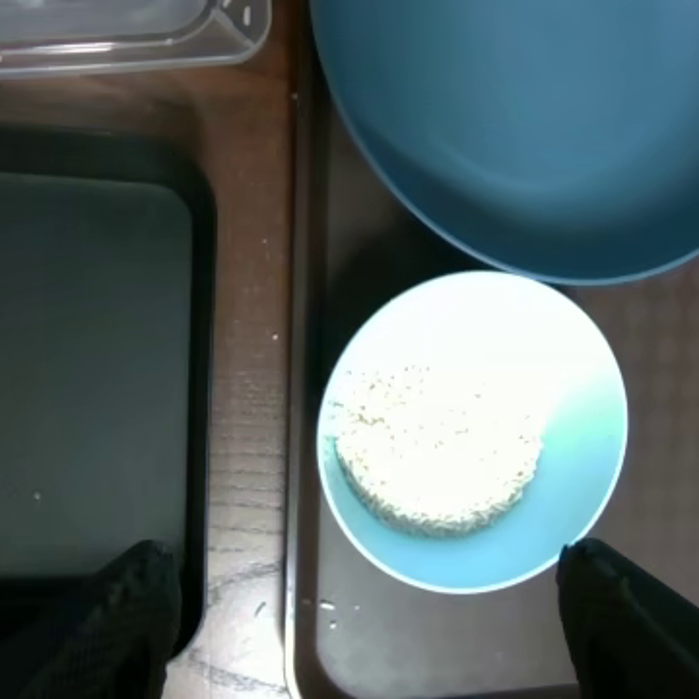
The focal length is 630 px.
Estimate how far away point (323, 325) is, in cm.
26.0
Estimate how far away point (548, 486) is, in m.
0.263
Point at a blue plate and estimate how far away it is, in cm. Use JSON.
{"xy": [577, 127], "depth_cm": 27.2}
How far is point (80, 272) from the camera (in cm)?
23.9
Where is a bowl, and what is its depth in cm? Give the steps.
Pixel: (482, 327)
Edge pixels: (356, 547), (586, 317)
Apparent size = √((586 - 356)² + (547 - 317)²) = 325 px
Actual size ≈ 11.9 cm
Distance = focal length × actual size / apparent size = 630 × 11.9 / 325 = 23.1 cm
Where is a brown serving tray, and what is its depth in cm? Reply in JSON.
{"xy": [387, 639], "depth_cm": 28.2}
